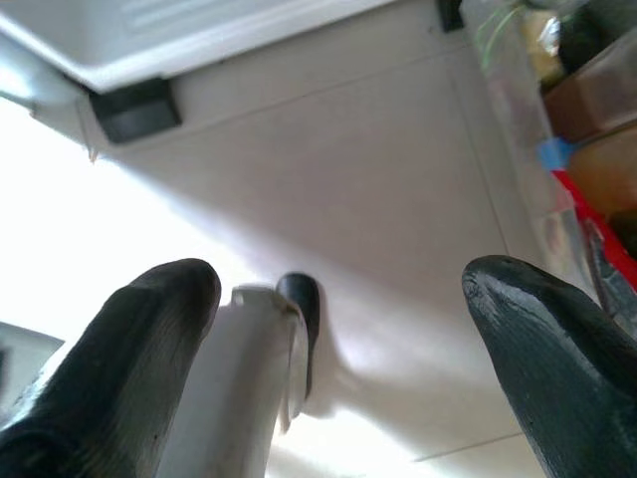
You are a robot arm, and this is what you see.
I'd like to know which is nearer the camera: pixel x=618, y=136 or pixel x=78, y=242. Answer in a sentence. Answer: Between pixel x=618, y=136 and pixel x=78, y=242, the lens is nearest to pixel x=618, y=136.
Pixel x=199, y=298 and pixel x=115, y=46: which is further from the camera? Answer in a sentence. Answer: Of pixel x=199, y=298 and pixel x=115, y=46, the one sitting further away is pixel x=115, y=46.
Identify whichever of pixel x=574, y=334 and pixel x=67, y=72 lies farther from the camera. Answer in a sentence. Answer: Seen from the camera, of pixel x=574, y=334 and pixel x=67, y=72 the further one is pixel x=67, y=72.
